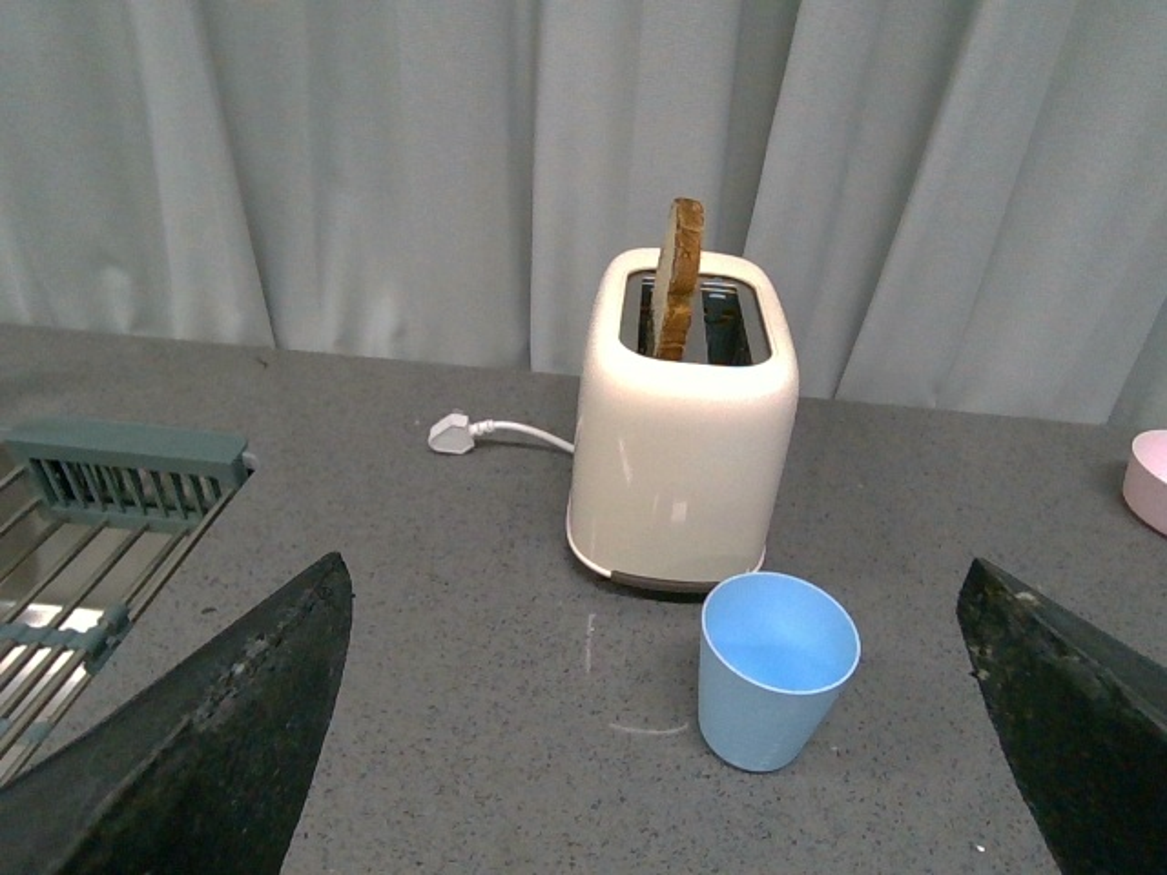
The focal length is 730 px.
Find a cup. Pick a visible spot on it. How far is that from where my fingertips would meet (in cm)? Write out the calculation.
Where the fingertips would meet: at (646, 601), depth ≈ 10.2 cm
Cup: at (779, 642), depth ≈ 41.0 cm
Ahead = object depth − fingertip depth = 41.0 − 10.2 = 30.8 cm
Right of the fingertips ≈ 10.2 cm
Down from the fingertips ≈ 8.8 cm
Total distance = √(ahead² + right² + down²) = √(30.8² + 10.2² + 8.8²) = 33.6 cm
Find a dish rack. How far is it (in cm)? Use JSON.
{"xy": [106, 502], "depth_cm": 61.9}
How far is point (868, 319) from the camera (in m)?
0.67
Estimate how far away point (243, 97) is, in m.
0.64
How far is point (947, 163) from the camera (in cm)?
57.6
